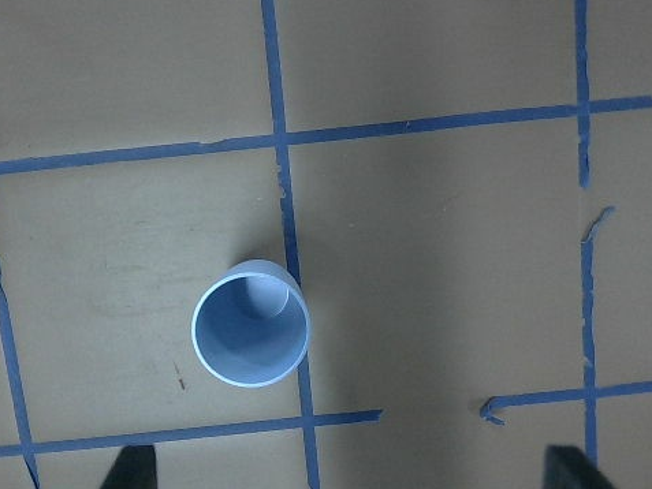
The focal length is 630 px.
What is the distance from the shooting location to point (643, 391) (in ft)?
1.81

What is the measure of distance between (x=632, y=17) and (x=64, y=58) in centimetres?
43.9

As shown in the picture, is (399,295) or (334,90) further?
(399,295)

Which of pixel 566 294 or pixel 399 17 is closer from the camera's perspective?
pixel 399 17

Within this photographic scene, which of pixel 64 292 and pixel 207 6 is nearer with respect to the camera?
pixel 207 6

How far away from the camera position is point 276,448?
54.4 centimetres

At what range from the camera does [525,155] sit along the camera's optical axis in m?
0.51

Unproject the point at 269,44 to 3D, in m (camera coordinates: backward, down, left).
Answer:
(-0.485, -0.155, 0.043)

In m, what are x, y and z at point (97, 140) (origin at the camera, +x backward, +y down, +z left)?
(-0.490, -0.082, 0.180)

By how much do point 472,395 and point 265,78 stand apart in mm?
313

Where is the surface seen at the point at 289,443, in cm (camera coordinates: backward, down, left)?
(-54.4, 17.0, 3.2)

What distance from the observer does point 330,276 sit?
520 millimetres

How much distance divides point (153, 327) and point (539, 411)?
33.3 centimetres

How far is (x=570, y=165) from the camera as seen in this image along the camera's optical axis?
51.5 centimetres

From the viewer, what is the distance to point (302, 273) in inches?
20.42

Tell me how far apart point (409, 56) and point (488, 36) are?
0.06 metres

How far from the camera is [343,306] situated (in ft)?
1.72

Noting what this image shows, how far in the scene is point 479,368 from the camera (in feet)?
1.77

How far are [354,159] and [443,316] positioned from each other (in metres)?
0.15

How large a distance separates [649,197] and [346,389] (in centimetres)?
29.3

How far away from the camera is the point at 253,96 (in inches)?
19.34
